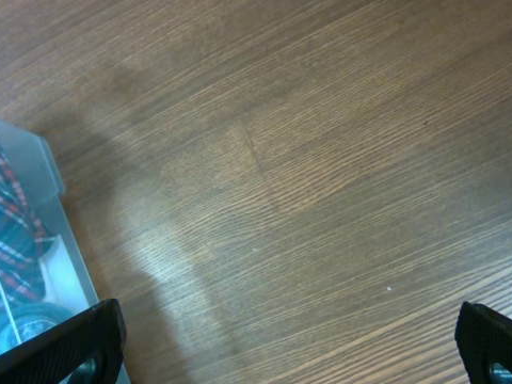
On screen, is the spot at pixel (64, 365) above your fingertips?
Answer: no
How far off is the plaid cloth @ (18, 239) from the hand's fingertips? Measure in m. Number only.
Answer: 0.292
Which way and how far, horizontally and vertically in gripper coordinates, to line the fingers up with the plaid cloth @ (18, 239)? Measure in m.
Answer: left: 0.229; down: 0.080
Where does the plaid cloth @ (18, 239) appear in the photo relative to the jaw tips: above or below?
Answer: above
